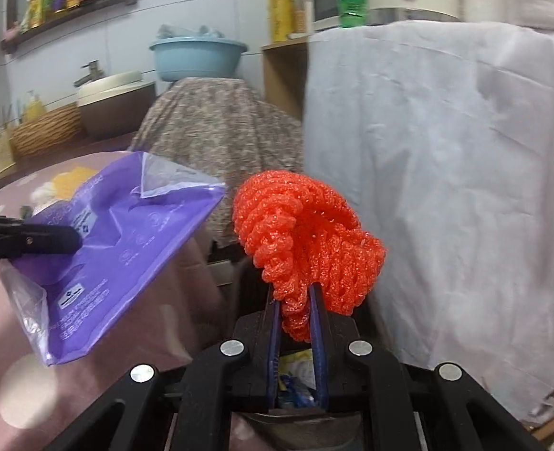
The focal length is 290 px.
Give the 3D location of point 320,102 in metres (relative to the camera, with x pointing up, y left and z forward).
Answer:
(0.262, -0.092, 0.585)

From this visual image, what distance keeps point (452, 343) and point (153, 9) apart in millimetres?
1455

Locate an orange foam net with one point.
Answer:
(307, 238)

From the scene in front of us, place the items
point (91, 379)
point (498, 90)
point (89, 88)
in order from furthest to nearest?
point (89, 88)
point (498, 90)
point (91, 379)

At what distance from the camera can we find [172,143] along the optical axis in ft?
2.688

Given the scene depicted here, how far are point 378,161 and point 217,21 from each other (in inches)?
43.29

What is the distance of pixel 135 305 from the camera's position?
0.712 feet

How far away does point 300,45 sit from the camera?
2.763ft

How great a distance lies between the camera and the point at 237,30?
1086 millimetres

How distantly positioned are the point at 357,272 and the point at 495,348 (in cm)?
21.4

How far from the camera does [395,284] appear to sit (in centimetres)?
37.6

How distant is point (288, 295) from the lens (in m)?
0.107

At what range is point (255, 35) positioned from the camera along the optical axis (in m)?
1.115

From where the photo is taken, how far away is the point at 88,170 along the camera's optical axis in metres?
0.388

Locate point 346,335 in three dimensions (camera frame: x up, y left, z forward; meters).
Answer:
(-0.036, -0.023, 0.090)

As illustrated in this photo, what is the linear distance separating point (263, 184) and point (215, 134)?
2.536ft

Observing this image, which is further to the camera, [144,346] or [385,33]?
[385,33]

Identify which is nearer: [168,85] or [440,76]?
[440,76]
